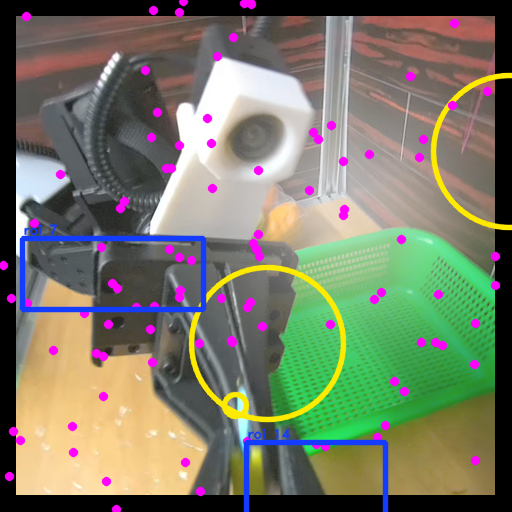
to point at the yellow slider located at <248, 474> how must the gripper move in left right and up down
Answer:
0.0 cm to the right, 0.5 cm down
